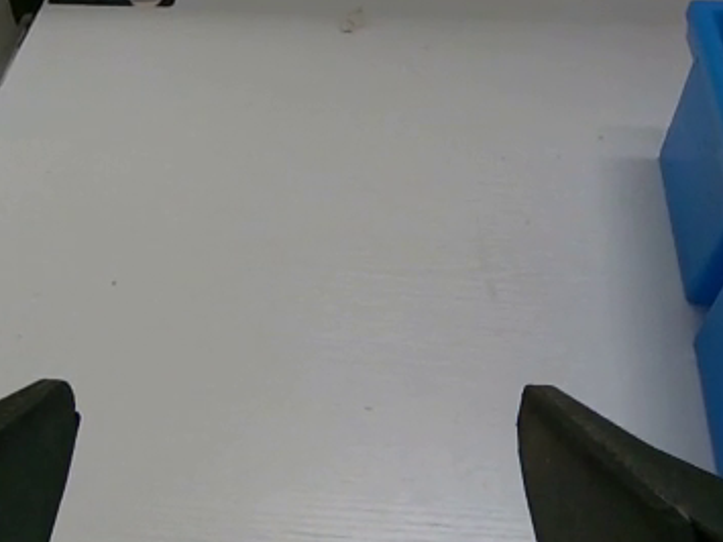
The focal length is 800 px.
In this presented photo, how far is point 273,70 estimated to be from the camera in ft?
2.03

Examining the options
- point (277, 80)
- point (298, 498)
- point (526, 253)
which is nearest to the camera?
point (298, 498)

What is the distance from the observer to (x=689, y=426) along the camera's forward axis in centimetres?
43.1

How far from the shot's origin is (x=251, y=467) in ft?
1.36

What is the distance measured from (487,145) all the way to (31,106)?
34.1cm

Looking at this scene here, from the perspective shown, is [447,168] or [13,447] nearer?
[13,447]

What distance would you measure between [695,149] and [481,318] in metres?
0.16

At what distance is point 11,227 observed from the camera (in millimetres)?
524

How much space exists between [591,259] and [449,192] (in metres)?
0.10

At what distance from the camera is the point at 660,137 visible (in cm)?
56.9

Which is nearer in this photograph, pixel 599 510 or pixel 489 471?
pixel 599 510

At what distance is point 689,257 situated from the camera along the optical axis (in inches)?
18.94

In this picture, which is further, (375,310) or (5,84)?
(5,84)

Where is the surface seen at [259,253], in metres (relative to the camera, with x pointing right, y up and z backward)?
(-0.065, 0.011, -0.506)

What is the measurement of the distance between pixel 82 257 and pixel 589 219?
0.33 meters

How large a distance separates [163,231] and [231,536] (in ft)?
0.70

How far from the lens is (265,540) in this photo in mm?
391

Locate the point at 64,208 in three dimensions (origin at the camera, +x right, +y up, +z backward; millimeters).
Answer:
(-201, 42, -533)

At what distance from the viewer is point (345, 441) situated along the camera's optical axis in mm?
426

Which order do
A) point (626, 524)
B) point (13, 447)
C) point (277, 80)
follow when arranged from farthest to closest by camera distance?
1. point (277, 80)
2. point (13, 447)
3. point (626, 524)

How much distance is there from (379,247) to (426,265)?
0.03 metres

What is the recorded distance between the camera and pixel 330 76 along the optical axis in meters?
0.61

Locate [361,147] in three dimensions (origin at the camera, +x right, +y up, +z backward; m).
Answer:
(0.000, 0.085, -0.564)
